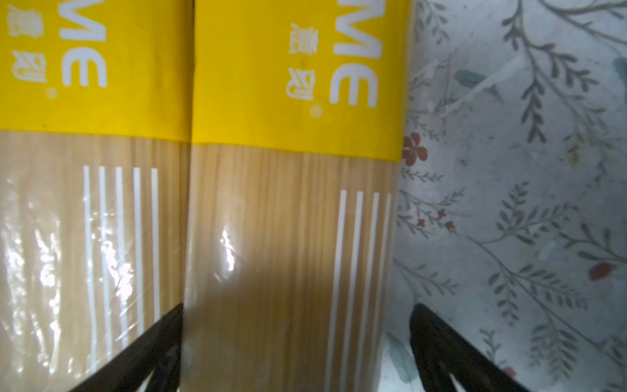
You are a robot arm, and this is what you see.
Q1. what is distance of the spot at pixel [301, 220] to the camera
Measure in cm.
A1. The spot at pixel [301, 220] lies at roughly 7.3 cm from the camera.

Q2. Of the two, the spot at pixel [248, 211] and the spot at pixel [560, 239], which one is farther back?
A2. Comparing the spot at pixel [248, 211] with the spot at pixel [560, 239], the object at greater depth is the spot at pixel [560, 239].

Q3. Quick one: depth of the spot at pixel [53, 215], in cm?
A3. Looking through the camera, the spot at pixel [53, 215] is about 8.1 cm away.

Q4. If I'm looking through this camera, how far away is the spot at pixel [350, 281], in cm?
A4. The spot at pixel [350, 281] has a depth from the camera of 7.7 cm.

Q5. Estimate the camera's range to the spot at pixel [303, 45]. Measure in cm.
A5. From the viewpoint of this photo, the spot at pixel [303, 45] is 7.1 cm away.

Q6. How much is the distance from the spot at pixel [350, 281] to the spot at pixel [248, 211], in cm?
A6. The actual distance between the spot at pixel [350, 281] and the spot at pixel [248, 211] is close to 4.2 cm.

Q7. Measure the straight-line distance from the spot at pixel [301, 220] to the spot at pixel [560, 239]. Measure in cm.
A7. A string stretched from the spot at pixel [301, 220] to the spot at pixel [560, 239] would measure 12.2 cm.

